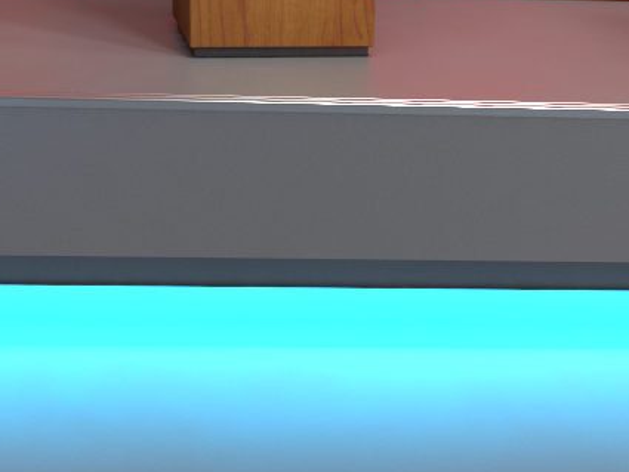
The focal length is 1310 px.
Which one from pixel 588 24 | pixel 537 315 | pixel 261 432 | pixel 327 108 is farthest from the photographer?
pixel 588 24

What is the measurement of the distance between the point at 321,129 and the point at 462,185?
144 millimetres

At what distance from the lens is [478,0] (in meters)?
1.94

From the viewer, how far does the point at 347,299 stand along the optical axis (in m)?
1.44

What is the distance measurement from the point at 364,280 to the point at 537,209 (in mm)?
291

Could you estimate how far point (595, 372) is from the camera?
4.14ft

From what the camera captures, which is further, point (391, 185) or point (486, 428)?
point (391, 185)

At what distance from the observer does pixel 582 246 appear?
1.26m

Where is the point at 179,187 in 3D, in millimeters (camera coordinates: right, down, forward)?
(-125, -46, 1240)

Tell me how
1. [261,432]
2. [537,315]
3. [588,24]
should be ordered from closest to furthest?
1. [261,432]
2. [537,315]
3. [588,24]

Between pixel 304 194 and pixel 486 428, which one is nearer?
pixel 486 428

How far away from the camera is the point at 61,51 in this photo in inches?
57.2

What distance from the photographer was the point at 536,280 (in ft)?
4.87

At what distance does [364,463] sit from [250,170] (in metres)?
0.31

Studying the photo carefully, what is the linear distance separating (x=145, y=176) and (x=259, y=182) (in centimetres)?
11

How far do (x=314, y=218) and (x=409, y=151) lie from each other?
11cm

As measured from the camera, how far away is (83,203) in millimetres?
1244

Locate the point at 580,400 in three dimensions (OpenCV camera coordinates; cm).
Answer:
(25, 15, 120)

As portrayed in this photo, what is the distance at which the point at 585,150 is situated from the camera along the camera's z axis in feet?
4.04

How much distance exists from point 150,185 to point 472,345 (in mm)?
360

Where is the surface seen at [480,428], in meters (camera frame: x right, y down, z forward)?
(0.15, 0.17, 1.14)

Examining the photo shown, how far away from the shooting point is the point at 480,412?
1174 mm

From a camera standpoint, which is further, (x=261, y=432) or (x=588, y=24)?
(x=588, y=24)
